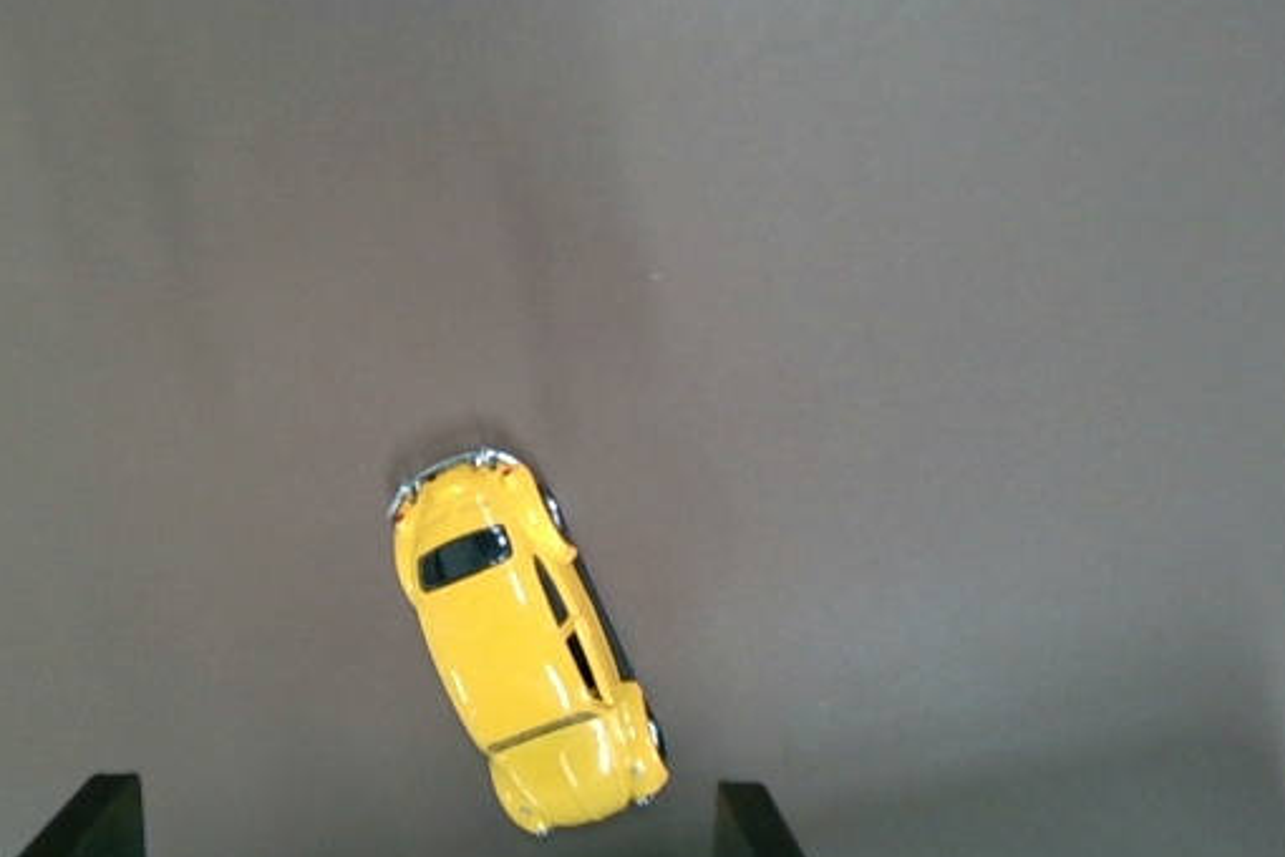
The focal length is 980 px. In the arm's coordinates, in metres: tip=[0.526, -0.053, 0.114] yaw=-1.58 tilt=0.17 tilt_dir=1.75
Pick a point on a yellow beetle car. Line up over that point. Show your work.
Yellow beetle car: pixel (532, 664)
Going straight down, the gripper lands at: (515, 627)
Offset right in the image ~ 0.005 m
Offset up in the image ~ -0.009 m
Image right, in the arm's axes = (cos(yaw), sin(yaw)) = (cos(-1.58), sin(-1.58)) = (-0.009, -1.000)
Image up, in the arm's axes = (-sin(yaw), cos(yaw)) = (1.000, -0.009)
Move = offset right * image right + offset up * image up = 0.005 * (-0.009, -1.000) + (-0.009) * (1.000, -0.009) = (-0.009, -0.005) m
Goal = tip + move = (0.526, -0.053) + (-0.009, -0.005) = (0.517, -0.058) m
Length of the move = sqrt((-0.009)**2 + (-0.005)**2) = 0.010 m
Lined up to begin with (within 0.02 m)? 0.010 < 0.02, so yes
